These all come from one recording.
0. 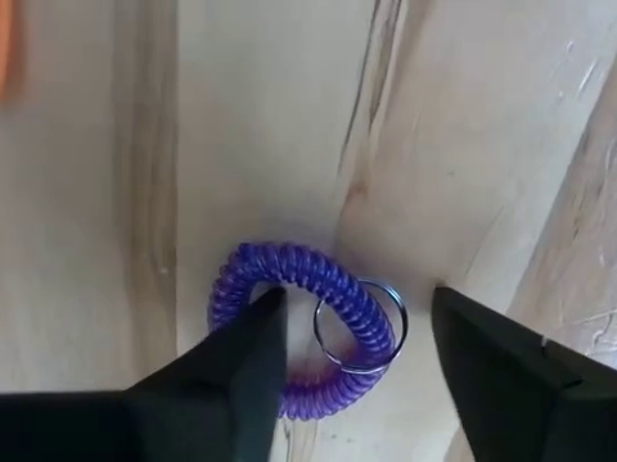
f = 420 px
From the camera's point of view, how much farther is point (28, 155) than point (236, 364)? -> roughly 0.022 meters
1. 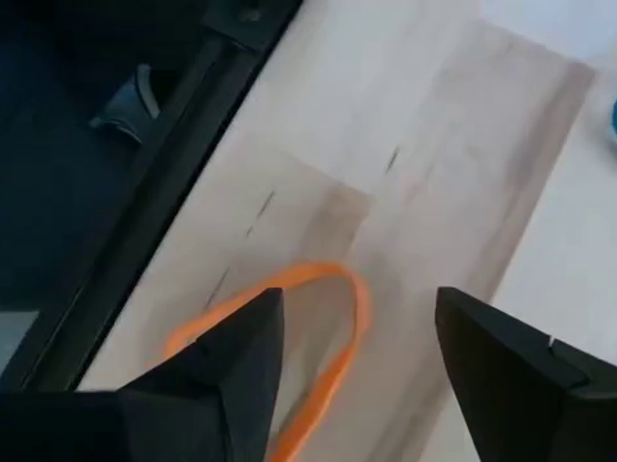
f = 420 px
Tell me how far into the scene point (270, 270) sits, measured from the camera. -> roughly 0.124 meters
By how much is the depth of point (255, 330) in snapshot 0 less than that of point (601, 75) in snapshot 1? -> 0.046 meters
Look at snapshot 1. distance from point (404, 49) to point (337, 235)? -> roughly 0.064 meters
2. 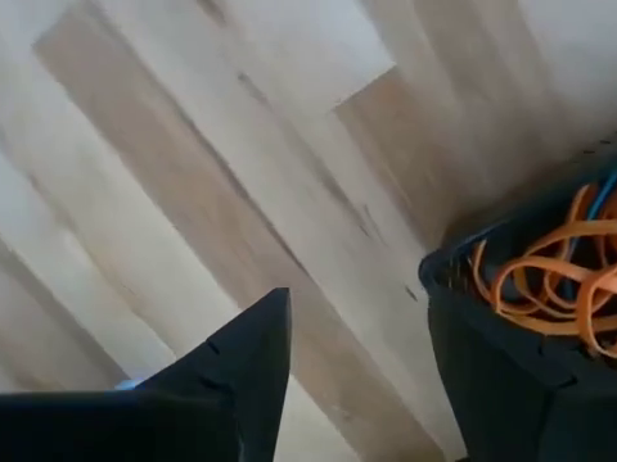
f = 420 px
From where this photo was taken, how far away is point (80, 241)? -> roughly 0.228 meters
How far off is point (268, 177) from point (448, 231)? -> roughly 0.089 meters
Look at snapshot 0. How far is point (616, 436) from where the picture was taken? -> roughly 0.047 meters
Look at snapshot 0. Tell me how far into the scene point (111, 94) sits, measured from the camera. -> roughly 0.082 meters
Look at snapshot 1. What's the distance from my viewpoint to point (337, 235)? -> roughly 0.124 meters
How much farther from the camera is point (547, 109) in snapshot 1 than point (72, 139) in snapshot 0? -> 0.038 meters
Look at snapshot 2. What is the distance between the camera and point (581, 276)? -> roughly 0.164 meters
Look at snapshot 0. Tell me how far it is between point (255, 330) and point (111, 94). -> roughly 0.053 meters
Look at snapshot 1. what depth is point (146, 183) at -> roughly 0.130 meters
